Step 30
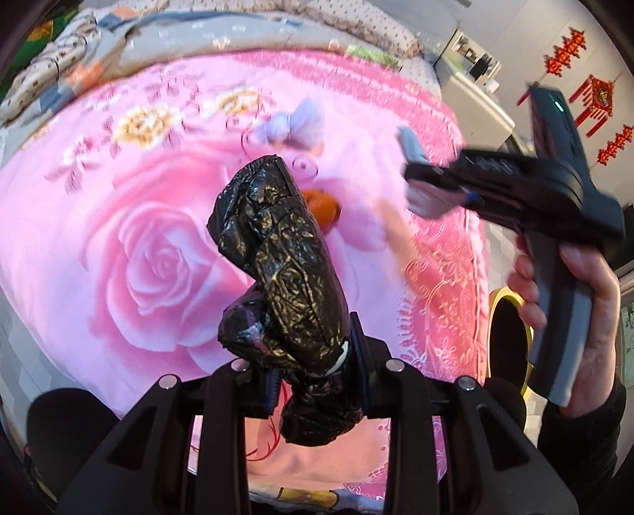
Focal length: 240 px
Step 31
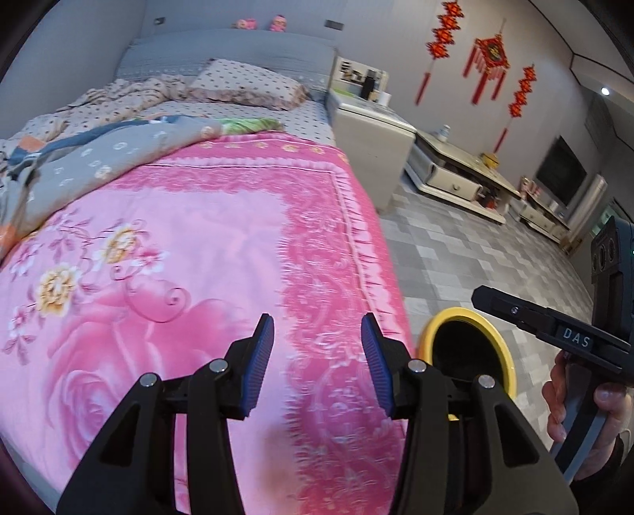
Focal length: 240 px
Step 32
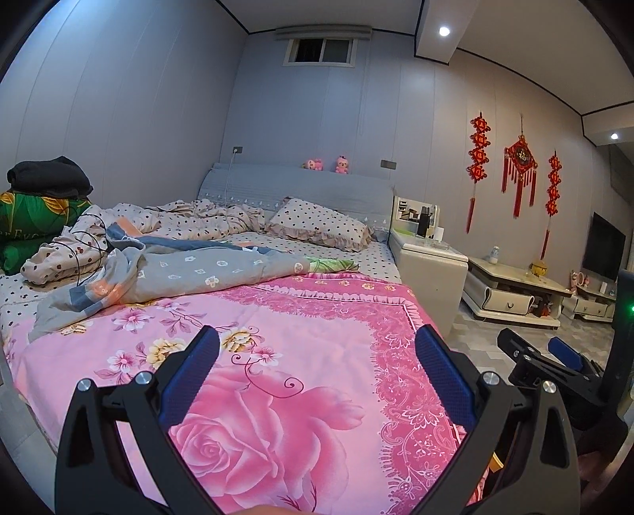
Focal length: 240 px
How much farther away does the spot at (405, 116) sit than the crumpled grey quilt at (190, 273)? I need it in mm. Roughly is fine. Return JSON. {"estimate_mm": 1440}
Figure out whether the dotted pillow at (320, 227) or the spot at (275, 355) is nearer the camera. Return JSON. {"estimate": "spot at (275, 355)"}
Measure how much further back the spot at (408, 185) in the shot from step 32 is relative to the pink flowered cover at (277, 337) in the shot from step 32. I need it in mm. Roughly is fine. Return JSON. {"estimate_mm": 1798}
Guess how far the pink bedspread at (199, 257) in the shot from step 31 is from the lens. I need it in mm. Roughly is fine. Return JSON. {"estimate_mm": 341}
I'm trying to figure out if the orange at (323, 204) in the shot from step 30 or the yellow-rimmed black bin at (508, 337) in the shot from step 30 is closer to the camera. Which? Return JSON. {"estimate": "orange"}
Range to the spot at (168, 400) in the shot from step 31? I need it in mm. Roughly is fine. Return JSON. {"estimate_mm": 61}
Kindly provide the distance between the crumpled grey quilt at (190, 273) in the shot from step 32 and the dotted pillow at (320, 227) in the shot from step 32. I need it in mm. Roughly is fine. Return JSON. {"estimate_mm": 1217}
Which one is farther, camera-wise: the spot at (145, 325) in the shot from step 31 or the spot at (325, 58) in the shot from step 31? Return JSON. {"estimate": "spot at (325, 58) in the shot from step 31"}
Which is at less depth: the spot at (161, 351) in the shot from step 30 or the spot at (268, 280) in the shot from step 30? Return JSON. {"estimate": "spot at (268, 280) in the shot from step 30"}
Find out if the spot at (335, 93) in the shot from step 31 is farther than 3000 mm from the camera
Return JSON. {"estimate": false}
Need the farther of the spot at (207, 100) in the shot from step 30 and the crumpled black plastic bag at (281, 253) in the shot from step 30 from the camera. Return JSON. {"estimate": "spot at (207, 100) in the shot from step 30"}
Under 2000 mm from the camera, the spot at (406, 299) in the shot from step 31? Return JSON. {"estimate": true}
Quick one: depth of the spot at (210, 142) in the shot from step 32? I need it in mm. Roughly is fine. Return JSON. {"estimate_mm": 2366}
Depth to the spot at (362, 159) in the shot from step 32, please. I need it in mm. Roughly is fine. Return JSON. {"estimate_mm": 2358}
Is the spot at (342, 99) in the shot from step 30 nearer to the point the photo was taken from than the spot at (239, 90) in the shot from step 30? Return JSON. {"estimate": false}
